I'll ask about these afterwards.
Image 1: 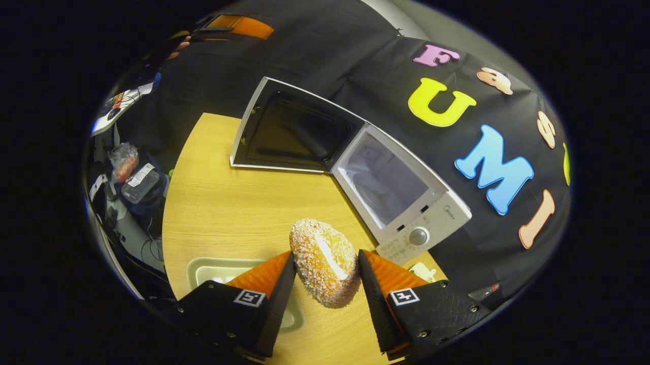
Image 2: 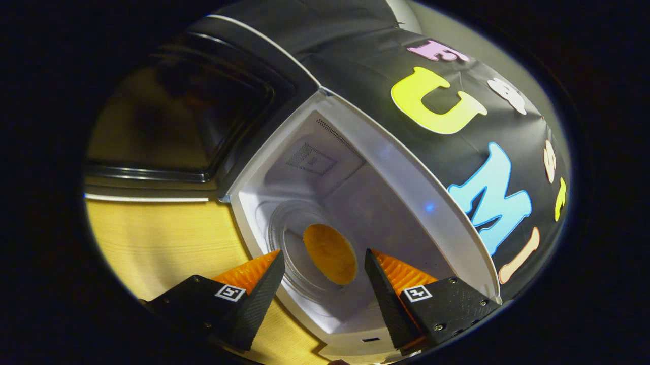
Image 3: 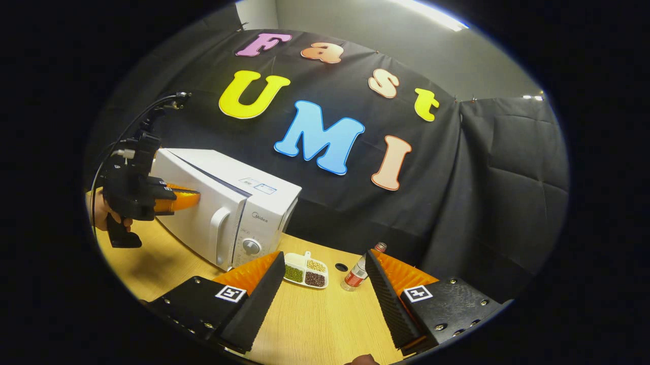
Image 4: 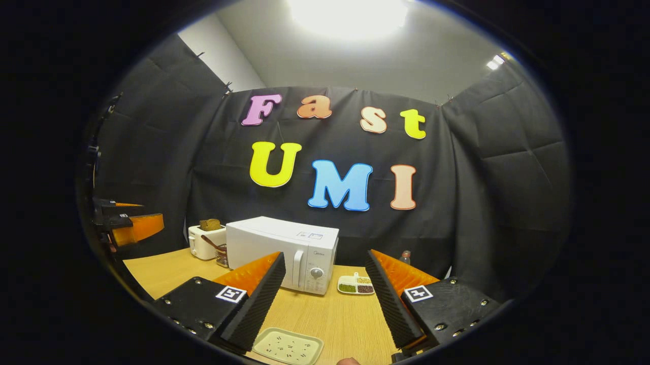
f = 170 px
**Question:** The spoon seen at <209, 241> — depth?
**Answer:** Around 0.500 metres.

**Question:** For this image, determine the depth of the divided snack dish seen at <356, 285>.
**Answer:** The camera is 0.527 metres from the divided snack dish seen at <356, 285>.

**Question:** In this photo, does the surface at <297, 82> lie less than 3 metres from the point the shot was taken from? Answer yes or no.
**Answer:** Yes

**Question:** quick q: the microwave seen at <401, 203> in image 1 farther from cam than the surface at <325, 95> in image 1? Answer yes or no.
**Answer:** No

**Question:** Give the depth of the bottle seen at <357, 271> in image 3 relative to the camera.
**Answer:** Depth: 0.389 metres.

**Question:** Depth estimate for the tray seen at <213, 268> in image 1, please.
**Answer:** About 0.166 metres.

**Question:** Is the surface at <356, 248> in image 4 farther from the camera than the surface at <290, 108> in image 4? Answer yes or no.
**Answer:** No

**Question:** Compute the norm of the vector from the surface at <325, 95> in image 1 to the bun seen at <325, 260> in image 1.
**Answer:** It comes to 1.237 metres.

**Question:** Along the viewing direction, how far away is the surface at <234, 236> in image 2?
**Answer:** 0.203 metres from the camera.

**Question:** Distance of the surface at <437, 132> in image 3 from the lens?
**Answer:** Around 0.722 metres.

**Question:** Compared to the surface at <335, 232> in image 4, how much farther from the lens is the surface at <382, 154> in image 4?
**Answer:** The surface at <382, 154> in image 4 is 0.257 metres farther back.

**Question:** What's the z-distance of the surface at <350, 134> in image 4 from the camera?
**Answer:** It's roughly 0.939 metres from the lens.

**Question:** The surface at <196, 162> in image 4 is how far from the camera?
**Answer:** Looks like 0.960 metres.

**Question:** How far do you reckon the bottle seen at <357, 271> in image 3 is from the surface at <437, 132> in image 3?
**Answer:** Around 0.903 metres, point to point.

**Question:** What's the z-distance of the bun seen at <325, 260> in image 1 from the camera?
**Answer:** The depth is 0.112 metres.

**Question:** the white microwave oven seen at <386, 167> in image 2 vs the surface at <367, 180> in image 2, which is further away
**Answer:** The surface at <367, 180> in image 2 is farther.

